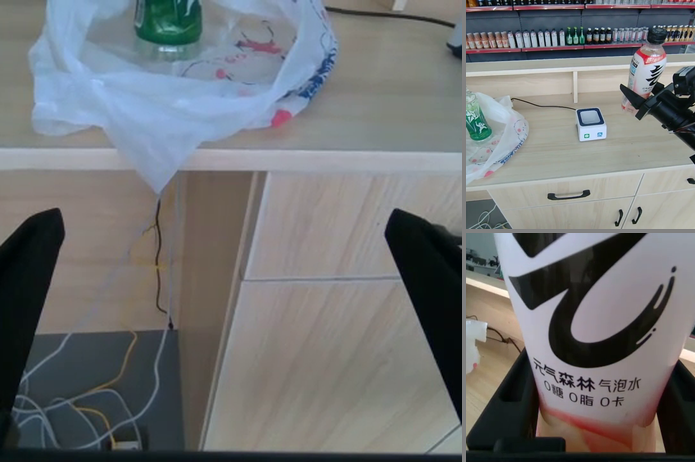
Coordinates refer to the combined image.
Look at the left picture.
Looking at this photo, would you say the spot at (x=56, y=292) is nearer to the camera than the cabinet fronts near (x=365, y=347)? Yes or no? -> no
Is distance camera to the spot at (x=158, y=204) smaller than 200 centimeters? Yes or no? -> yes
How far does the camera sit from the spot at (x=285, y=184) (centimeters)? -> 34.9 centimeters
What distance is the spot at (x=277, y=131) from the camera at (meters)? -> 0.343 meters
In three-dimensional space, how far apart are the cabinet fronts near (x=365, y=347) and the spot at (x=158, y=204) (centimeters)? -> 53.1 centimeters
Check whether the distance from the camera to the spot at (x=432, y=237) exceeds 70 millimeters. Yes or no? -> yes
